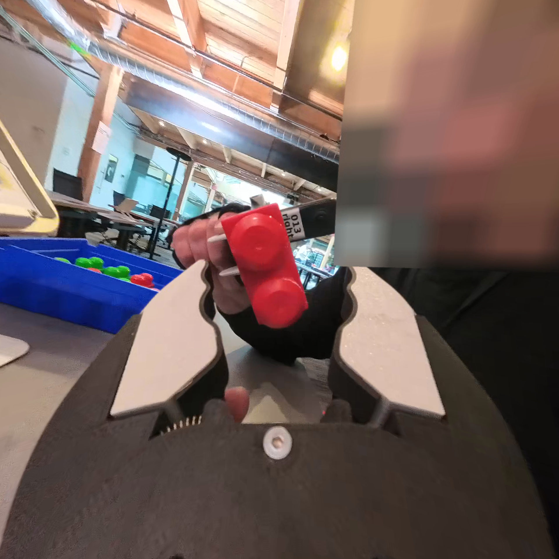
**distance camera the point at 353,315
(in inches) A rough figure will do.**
3

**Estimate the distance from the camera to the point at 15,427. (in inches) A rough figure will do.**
9

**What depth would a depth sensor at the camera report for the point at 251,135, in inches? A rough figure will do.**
160

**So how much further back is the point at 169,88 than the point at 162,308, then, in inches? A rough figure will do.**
130

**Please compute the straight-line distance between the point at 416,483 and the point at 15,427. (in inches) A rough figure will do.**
13

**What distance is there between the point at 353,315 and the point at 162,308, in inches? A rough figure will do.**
3

